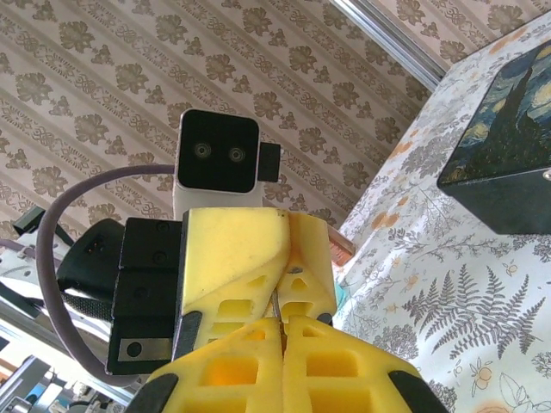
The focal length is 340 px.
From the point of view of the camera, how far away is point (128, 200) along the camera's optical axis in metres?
0.741

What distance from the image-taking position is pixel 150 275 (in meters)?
0.150

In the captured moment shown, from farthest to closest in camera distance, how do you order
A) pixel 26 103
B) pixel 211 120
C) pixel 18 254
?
pixel 26 103 → pixel 18 254 → pixel 211 120

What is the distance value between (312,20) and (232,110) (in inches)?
11.58

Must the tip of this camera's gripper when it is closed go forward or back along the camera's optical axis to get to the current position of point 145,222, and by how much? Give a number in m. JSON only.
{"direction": "forward", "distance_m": 0.062}

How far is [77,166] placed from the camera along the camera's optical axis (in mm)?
719

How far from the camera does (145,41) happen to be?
2.417 feet

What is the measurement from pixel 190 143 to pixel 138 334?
0.093 meters

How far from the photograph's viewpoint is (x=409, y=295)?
406mm

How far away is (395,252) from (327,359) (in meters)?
0.450

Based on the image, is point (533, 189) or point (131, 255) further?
point (533, 189)

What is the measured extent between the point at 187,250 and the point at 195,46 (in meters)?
0.774

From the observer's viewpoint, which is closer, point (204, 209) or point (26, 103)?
point (204, 209)

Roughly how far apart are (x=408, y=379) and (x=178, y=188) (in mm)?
138

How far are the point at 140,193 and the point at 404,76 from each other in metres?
0.700

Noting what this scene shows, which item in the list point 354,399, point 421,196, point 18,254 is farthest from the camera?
point 421,196

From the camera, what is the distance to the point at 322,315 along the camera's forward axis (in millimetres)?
106

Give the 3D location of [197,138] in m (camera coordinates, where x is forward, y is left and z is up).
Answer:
(0.173, 0.041, 0.035)

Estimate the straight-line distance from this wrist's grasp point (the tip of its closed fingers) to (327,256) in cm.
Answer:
2.7

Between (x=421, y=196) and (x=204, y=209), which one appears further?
(x=421, y=196)

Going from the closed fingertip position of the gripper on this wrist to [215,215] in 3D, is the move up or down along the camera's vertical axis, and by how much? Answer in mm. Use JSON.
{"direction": "up", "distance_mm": 33}

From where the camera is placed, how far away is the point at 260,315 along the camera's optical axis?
9.9cm

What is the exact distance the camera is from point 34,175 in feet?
2.310

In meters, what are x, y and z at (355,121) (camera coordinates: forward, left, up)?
(0.827, -0.192, 0.208)

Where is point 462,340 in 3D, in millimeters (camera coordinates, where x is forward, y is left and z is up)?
(306, -170, -123)

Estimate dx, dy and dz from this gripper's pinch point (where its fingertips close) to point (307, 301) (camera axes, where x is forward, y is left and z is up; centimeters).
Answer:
(0.5, -0.8, 0.8)

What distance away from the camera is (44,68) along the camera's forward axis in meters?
0.700
